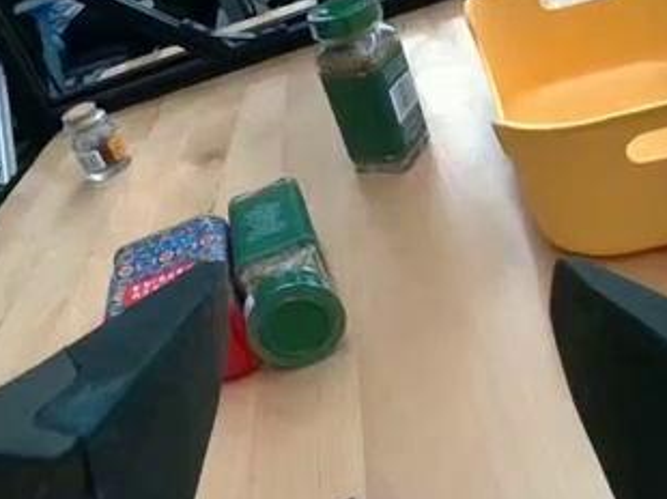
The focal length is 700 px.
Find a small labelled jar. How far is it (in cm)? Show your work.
Location: (95, 136)
Edges: (77, 107), (112, 176)
Apparent size = sqrt((112 - 77)^2 + (176 - 107)^2) = 77 px
Actual size: about 6.8 cm
Distance = focal length * actual size / apparent size = 700 * 6.8 / 77 = 61.8 cm
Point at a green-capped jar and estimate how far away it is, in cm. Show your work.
Location: (362, 61)
Edges: (327, 98), (409, 71)
Apparent size = sqrt((409 - 327)^2 + (98 - 71)^2) = 86 px
Actual size: about 5.1 cm
Distance = focal length * actual size / apparent size = 700 * 5.1 / 86 = 41.5 cm
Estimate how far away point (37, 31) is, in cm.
76.4
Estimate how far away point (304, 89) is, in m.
0.645
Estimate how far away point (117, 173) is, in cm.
63.1
